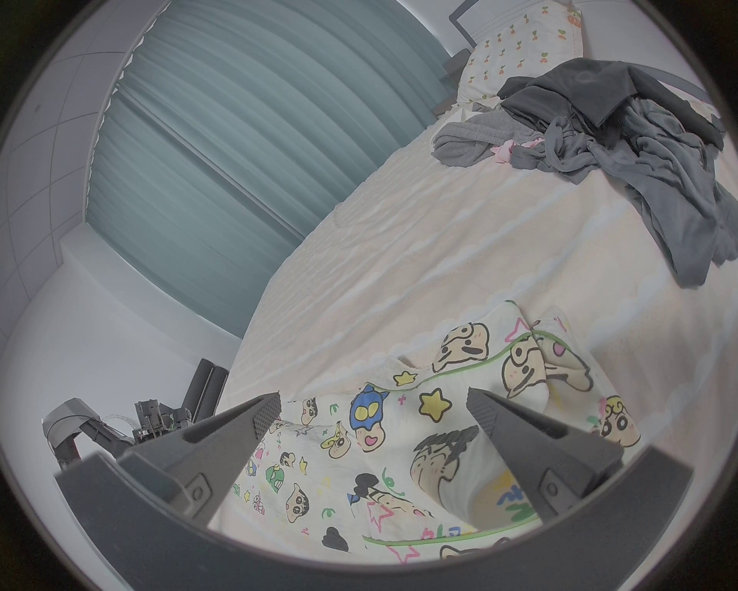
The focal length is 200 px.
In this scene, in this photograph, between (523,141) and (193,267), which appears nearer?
(523,141)

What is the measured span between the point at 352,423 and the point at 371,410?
0.077 ft

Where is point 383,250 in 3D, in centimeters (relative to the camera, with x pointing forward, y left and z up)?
(36.9, -2.7, 8.6)

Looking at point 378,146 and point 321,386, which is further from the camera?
point 378,146

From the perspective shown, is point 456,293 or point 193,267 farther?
point 193,267

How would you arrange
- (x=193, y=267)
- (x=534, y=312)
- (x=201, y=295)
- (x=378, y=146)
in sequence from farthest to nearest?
(x=201, y=295), (x=193, y=267), (x=378, y=146), (x=534, y=312)

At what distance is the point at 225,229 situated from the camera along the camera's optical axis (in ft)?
4.484

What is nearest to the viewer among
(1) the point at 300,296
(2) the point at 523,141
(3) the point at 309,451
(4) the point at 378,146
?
(3) the point at 309,451

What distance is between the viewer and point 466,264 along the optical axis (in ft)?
0.691

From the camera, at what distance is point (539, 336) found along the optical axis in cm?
10.6

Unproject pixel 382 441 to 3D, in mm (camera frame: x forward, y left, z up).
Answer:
(134, -11, -113)

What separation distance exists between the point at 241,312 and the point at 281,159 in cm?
161.1

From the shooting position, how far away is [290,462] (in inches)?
7.63

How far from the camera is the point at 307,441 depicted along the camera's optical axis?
191 millimetres

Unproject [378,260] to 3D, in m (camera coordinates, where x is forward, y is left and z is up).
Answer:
(0.359, -0.018, 0.066)

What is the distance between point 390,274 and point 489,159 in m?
0.295

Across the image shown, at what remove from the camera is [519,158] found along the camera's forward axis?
21.1 centimetres

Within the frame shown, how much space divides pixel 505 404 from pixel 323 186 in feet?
4.907

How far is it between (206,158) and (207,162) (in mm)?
31

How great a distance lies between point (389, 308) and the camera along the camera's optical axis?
0.262 meters

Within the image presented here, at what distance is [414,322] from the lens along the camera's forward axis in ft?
0.713

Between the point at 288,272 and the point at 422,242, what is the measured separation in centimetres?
86.9

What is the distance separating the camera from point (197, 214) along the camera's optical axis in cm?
124.4
